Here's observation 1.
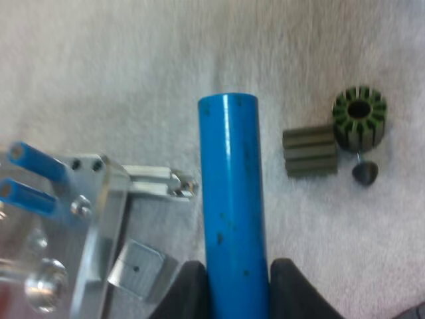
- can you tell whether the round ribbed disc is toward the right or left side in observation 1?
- Right
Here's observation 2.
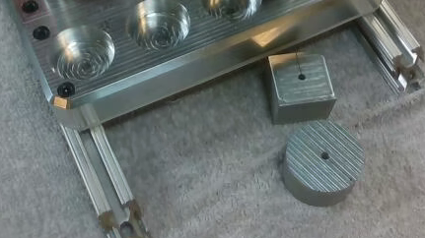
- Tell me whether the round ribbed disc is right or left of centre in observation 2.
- Right
